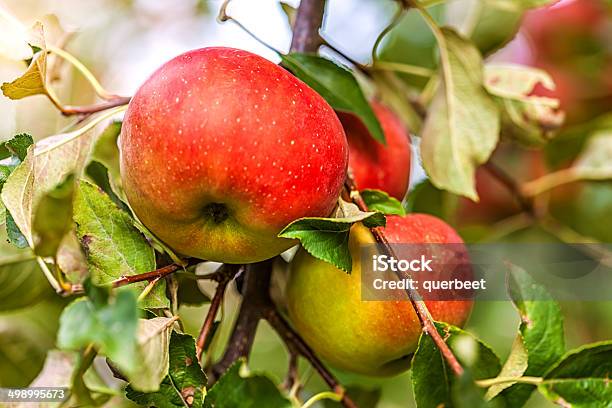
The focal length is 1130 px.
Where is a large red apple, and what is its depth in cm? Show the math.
Location: (228, 154)
Edge pixels: (120, 142), (344, 168)
Span in pixels = sqrt((344 - 120)**2 + (168 - 142)**2) = 226 px
Actual span ~ 7.3 cm
Distance = focal length * actual span / span in pixels = 1130 * 7.3 / 226 = 36.5 cm
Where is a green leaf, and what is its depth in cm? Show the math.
Location: (459, 118)
Edge pixels: (457, 192), (459, 36)
Span in pixels = sqrt((459 - 457)**2 + (192 - 36)**2) = 156 px
Actual span ~ 6.6 cm
Distance = focal length * actual span / span in pixels = 1130 * 6.6 / 156 = 47.8 cm
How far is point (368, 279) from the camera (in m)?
0.400
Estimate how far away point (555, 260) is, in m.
0.605
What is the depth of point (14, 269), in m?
0.466
